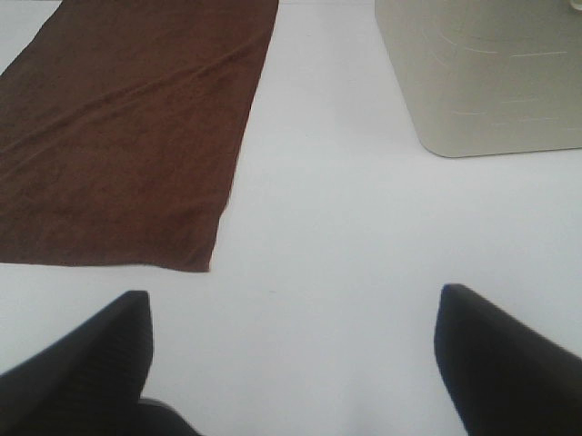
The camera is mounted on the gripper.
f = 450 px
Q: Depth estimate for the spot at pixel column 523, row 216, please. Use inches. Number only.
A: 16.4
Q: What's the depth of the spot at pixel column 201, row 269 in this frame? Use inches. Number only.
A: 15.3
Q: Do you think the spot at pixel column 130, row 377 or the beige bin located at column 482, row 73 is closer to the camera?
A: spot at pixel column 130, row 377
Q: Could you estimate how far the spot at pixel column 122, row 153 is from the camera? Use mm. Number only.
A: 474
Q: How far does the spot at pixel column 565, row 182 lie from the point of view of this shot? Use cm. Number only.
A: 44.0
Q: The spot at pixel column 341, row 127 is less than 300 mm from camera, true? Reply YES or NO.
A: NO
